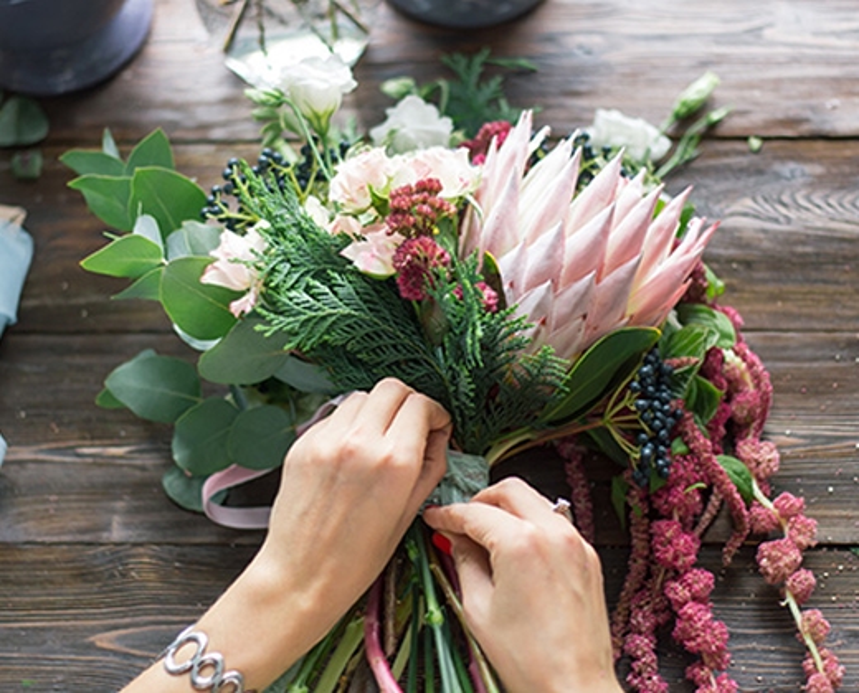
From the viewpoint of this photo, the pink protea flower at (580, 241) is 34 inches away.
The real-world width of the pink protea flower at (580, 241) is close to 5 inches.
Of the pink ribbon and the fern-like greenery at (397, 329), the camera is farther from the pink ribbon.
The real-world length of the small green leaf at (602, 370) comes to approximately 3 inches.
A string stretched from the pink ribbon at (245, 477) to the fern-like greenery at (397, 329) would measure 7 inches.
